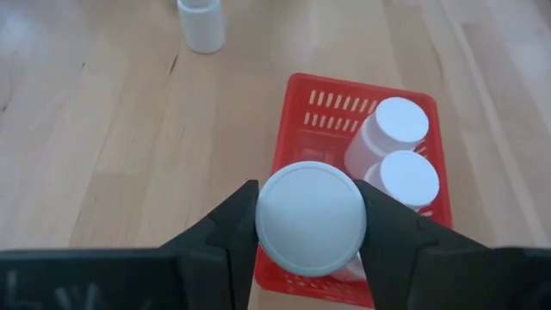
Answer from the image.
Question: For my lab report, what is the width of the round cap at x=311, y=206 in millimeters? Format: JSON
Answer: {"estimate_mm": 33}

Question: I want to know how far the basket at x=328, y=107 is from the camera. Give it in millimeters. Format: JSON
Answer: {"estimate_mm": 232}

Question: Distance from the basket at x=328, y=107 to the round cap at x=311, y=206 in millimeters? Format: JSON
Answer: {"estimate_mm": 161}

